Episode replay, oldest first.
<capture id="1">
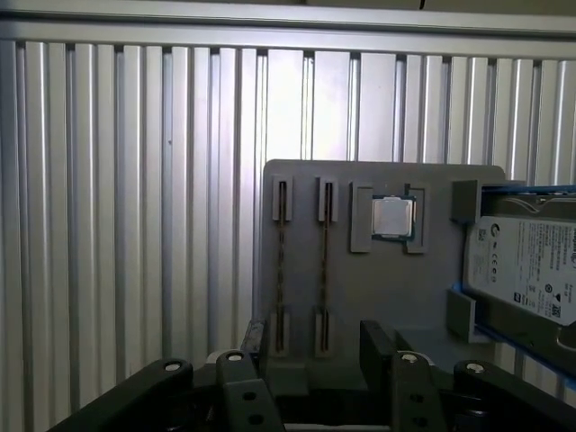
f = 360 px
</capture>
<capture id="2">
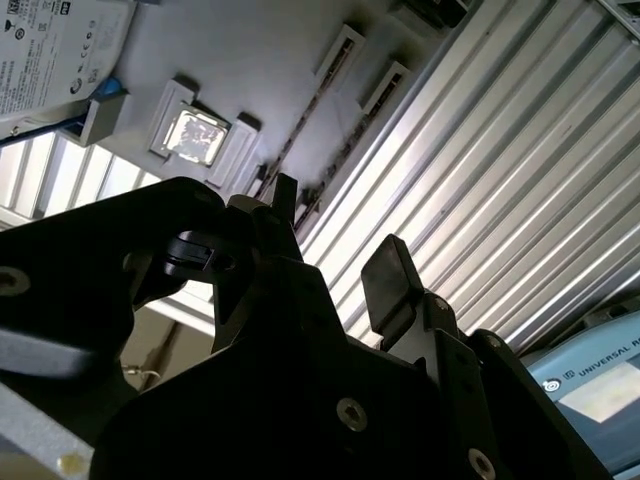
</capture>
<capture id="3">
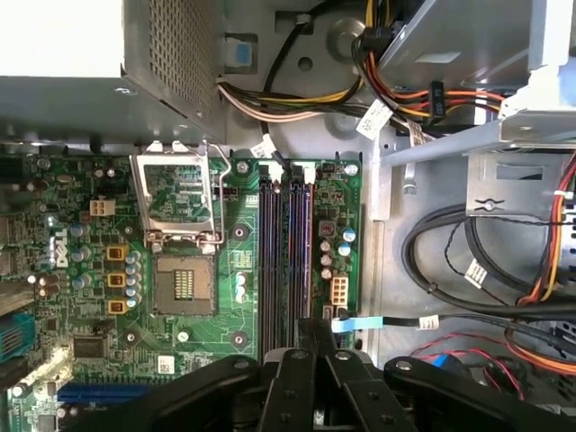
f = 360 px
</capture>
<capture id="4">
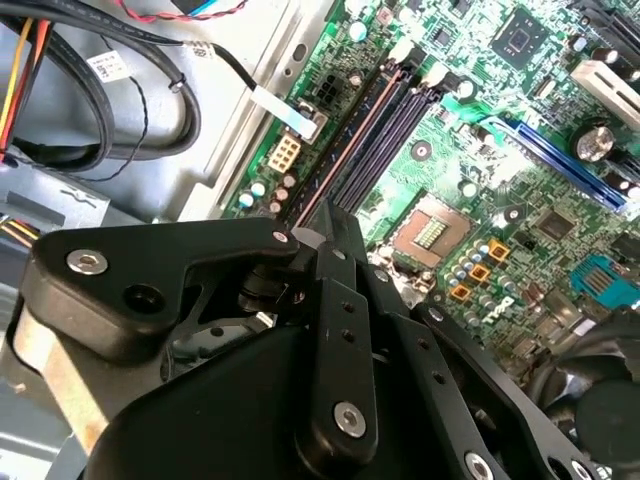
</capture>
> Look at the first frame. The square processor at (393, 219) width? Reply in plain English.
Roughly 32 mm.
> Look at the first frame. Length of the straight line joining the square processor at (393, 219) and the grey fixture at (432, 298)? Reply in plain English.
Best guess: 79 mm.
